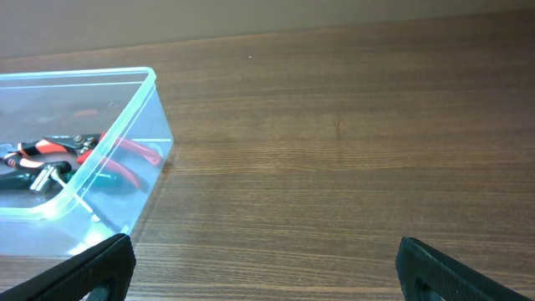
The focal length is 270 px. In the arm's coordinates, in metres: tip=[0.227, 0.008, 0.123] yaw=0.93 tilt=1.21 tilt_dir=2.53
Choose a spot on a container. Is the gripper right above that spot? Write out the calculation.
Container: pixel (88, 101)
Spot straight below the gripper: below the image
Offset right in the image ≈ -0.239 m
Offset up in the image ≈ 0.245 m
Image right, in the arm's axes = (cos(yaw), sin(yaw)) = (cos(0.93), sin(0.93)) = (0.598, 0.802)
Image up, in the arm's axes = (-sin(yaw), cos(yaw)) = (-0.802, 0.598)
Move = offset right × image right + offset up × image up = -0.239 × (0.598, 0.802) + 0.245 × (-0.802, 0.598) = (-0.339, -0.045) m
Goal = tip + move = (0.227, 0.008) + (-0.339, -0.045) = (-0.112, -0.037) m
Length of the move = √((-0.339)² + (-0.045)²) = 0.342 m
Lined up (within 0.02 m)? 0.342 ≥ 0.02, so no
